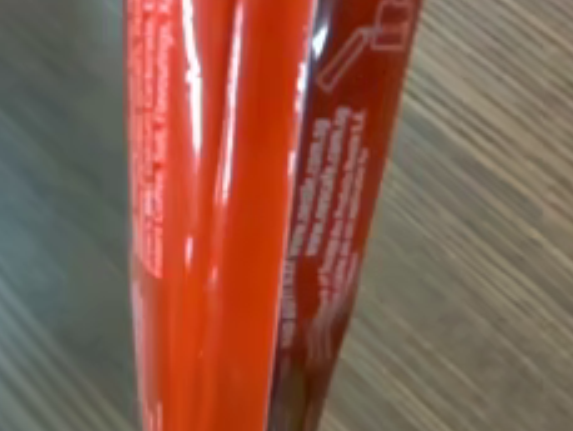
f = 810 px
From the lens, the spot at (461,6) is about 23.9 cm away.
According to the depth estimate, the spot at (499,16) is 23.6 cm from the camera.
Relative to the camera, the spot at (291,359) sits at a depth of 7.5 cm.
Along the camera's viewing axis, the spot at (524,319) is 22.5 cm out.
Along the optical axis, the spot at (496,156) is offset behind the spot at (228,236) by 15.9 cm.
